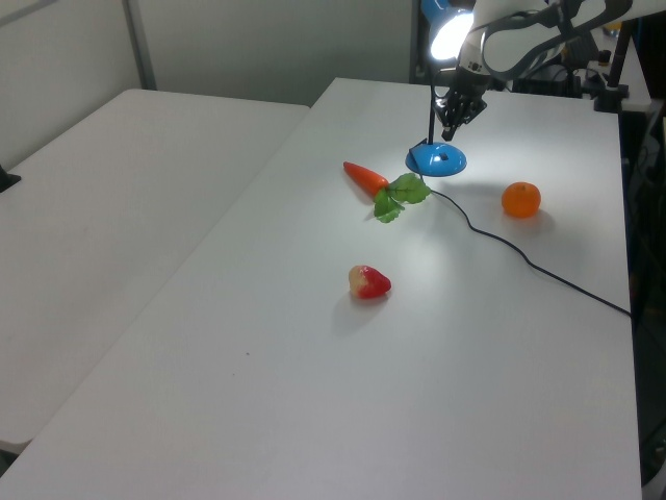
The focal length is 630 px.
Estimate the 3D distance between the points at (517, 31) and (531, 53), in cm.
4.1
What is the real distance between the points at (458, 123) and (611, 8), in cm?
42.7
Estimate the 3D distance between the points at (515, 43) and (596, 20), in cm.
12.6
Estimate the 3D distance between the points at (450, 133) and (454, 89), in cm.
11.5
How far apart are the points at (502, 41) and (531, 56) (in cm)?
5.4
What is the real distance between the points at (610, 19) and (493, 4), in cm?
22.9
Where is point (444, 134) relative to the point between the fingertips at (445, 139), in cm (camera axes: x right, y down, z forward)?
-0.6, -0.5, -2.0
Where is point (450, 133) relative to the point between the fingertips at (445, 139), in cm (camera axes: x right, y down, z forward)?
0.4, -0.7, -2.5
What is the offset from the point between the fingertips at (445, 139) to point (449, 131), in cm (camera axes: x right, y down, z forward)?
0.2, -1.1, -2.5
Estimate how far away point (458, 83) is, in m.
1.240
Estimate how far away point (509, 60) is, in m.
1.047
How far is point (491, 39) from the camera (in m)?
1.054
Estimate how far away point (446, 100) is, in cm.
127.5
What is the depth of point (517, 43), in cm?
103.0
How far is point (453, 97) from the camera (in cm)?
126.5
